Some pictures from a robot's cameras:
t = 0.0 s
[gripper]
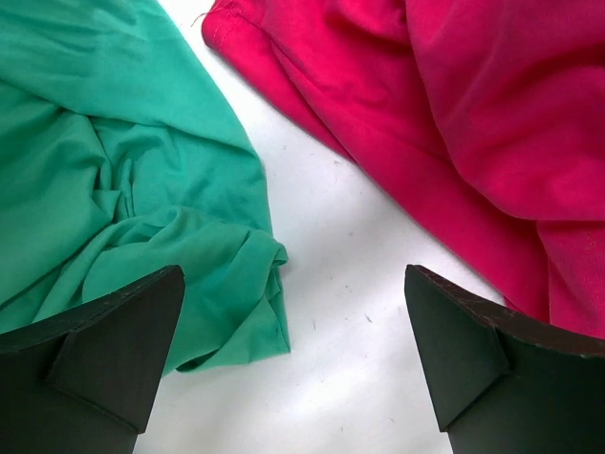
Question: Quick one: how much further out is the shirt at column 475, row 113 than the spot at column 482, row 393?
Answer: 67mm

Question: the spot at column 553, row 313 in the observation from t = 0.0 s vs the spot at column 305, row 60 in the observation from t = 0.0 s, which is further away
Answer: the spot at column 305, row 60 in the observation from t = 0.0 s

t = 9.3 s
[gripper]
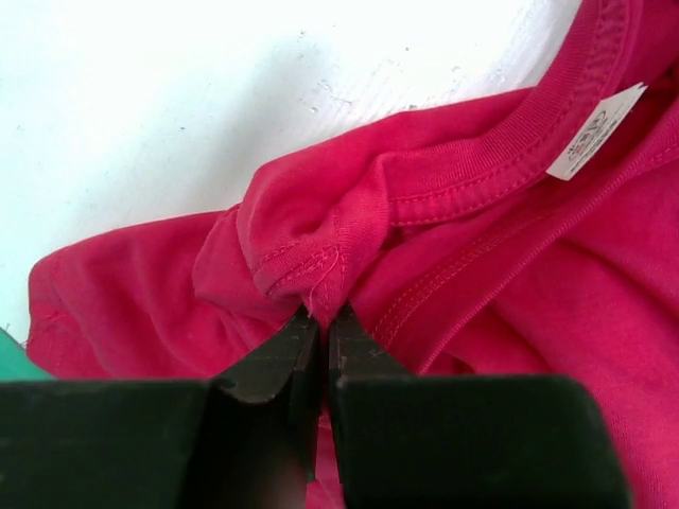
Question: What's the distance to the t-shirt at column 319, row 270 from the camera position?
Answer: 122mm

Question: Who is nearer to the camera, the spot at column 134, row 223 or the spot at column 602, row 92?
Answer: the spot at column 602, row 92

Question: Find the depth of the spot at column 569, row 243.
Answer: 136mm

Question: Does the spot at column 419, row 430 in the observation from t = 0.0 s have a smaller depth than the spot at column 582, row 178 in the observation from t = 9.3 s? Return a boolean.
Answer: false

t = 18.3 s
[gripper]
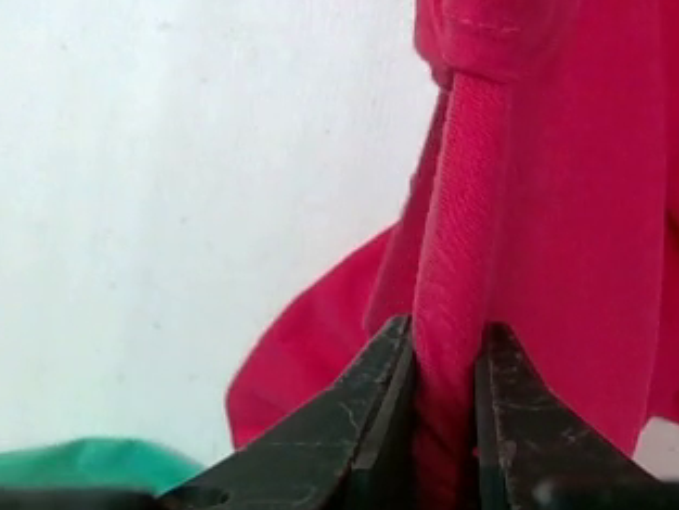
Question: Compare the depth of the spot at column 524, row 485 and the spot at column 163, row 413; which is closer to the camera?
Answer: the spot at column 524, row 485

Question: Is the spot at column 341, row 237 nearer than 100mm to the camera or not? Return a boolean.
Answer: false

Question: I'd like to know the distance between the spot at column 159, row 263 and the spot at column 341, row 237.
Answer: 101mm

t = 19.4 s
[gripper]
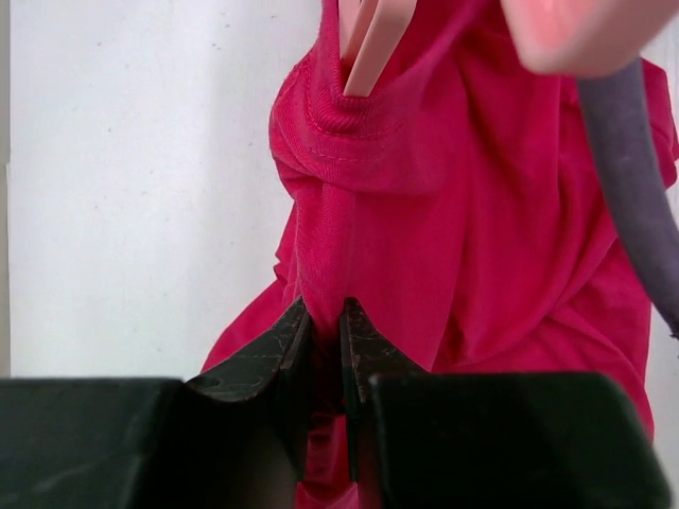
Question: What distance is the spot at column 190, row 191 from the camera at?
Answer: 359mm

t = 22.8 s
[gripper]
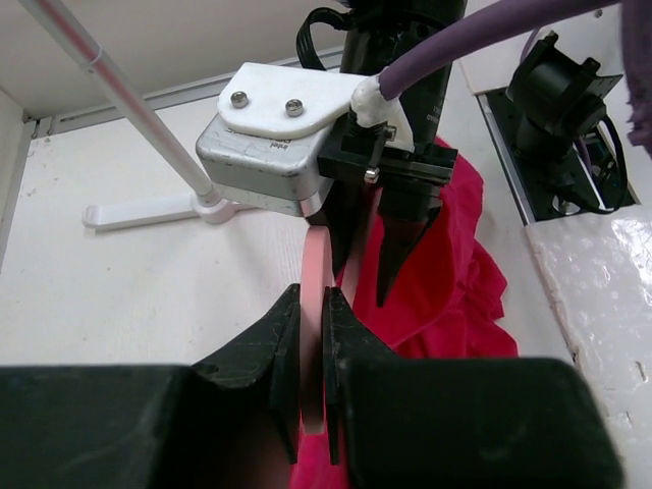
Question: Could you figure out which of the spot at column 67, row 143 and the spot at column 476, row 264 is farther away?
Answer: the spot at column 67, row 143

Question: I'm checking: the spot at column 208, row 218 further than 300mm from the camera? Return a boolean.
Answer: true

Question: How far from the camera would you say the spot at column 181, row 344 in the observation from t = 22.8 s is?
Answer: 472mm

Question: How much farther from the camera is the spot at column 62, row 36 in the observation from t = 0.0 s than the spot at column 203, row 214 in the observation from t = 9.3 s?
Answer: 64mm

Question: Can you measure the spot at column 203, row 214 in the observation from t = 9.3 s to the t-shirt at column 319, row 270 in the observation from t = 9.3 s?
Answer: 80mm

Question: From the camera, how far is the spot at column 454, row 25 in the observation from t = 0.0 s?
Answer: 147mm

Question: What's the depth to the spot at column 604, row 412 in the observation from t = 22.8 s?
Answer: 374mm

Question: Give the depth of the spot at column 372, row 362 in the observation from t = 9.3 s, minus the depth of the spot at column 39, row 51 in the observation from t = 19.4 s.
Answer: -352mm

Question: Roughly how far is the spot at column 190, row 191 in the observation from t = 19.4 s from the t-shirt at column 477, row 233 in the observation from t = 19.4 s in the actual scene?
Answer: 246mm

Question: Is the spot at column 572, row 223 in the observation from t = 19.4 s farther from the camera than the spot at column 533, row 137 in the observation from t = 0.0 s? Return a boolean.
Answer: true

